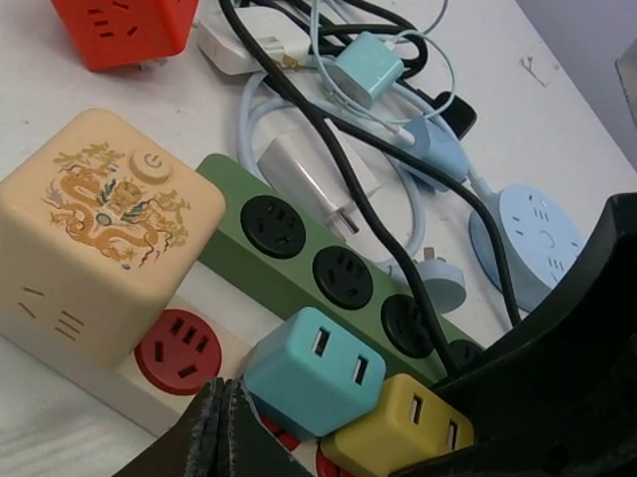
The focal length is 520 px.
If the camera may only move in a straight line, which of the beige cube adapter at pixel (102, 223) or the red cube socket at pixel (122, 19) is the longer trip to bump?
the red cube socket

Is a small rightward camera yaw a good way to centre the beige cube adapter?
no

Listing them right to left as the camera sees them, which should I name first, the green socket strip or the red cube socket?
the green socket strip

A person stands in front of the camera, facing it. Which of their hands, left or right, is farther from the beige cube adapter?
left

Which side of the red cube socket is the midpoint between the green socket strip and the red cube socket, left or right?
right

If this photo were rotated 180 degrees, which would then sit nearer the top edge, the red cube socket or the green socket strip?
the green socket strip

